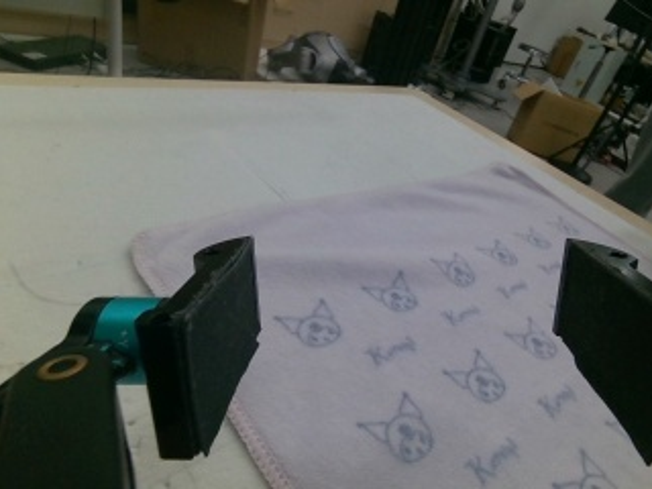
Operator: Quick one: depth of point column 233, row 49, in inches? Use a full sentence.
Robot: Point column 233, row 49 sits 84in from the camera.
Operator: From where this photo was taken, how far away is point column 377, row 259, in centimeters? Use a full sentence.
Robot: The z-distance from the camera to point column 377, row 259 is 26cm.
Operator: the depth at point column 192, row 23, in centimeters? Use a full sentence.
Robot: Point column 192, row 23 is at a depth of 210cm.
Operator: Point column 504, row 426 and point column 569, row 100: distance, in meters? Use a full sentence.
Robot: Point column 569, row 100 lies at a distance from point column 504, row 426 of about 2.80m.
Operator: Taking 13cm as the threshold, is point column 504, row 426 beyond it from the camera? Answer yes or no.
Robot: Yes
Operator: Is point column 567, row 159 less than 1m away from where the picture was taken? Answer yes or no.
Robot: No
